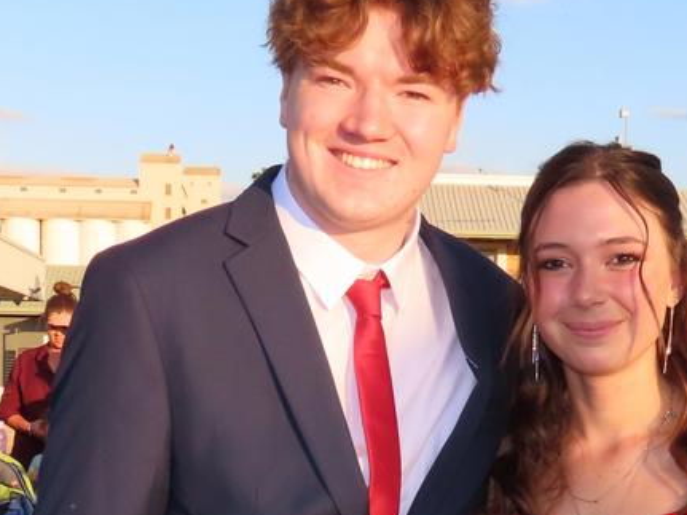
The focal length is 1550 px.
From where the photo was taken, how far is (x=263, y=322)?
1849mm

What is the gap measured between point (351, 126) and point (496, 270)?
1.31 feet

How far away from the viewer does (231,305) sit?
6.07 ft

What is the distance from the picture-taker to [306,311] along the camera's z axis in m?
1.88

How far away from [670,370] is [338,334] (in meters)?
0.59

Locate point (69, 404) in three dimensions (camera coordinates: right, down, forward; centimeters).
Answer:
(-31, 17, 178)

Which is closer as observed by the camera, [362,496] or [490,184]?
[362,496]

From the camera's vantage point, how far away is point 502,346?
6.94ft

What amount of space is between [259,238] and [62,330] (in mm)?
7384

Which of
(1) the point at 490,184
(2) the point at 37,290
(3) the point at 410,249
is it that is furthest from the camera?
(1) the point at 490,184

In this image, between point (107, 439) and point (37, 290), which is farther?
point (37, 290)

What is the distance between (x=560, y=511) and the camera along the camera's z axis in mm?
2181

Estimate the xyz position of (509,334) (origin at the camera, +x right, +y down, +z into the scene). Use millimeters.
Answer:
(232, 107, 2146)

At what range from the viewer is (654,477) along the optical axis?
7.15 feet

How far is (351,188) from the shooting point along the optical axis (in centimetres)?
193

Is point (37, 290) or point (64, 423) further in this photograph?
point (37, 290)

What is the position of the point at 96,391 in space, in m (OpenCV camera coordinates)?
(-0.28, 0.15, 1.76)

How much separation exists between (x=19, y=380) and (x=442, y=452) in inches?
295

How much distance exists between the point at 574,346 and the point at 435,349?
0.25 m

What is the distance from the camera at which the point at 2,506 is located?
6.80 metres

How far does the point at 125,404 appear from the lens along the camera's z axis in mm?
1756

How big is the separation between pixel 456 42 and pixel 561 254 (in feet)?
1.30

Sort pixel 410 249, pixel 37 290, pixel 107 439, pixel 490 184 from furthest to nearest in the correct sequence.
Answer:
pixel 490 184 → pixel 37 290 → pixel 410 249 → pixel 107 439
